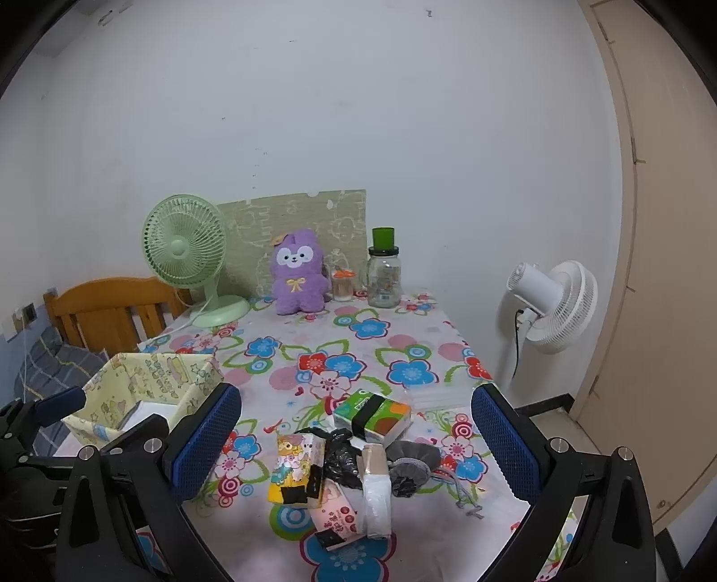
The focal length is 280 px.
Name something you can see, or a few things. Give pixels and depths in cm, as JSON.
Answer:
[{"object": "black bag", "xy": [336, 457], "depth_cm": 24.7}, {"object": "yellow pack", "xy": [294, 470], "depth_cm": 22.4}, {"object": "white roll", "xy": [375, 493], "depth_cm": 20.6}, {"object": "pink pack", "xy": [341, 515], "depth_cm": 20.4}, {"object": "green pack", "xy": [372, 414], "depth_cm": 27.9}, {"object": "grey pouch", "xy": [412, 461], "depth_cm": 23.1}]

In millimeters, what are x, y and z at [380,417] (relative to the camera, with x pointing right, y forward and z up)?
(25, 273, -117)

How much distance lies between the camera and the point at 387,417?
0.27 metres

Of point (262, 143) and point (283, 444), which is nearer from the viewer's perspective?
point (283, 444)

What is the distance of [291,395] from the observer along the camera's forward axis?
38.3cm

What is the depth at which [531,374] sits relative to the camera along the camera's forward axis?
3.204 feet

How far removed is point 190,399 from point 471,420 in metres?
0.34

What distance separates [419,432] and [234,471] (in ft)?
0.74

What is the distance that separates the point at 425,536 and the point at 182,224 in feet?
2.13

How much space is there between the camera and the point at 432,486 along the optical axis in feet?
0.77

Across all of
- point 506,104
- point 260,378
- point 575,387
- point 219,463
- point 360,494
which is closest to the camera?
point 360,494

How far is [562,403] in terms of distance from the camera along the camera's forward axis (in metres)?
1.09

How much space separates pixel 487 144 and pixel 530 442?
2.739ft

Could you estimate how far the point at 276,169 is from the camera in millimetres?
651

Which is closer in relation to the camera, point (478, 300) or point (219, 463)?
point (219, 463)

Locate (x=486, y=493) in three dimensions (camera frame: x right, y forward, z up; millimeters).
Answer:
(134, 212, -192)

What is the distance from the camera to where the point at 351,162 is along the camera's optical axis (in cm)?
65.6

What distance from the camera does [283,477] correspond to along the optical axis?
0.22 metres
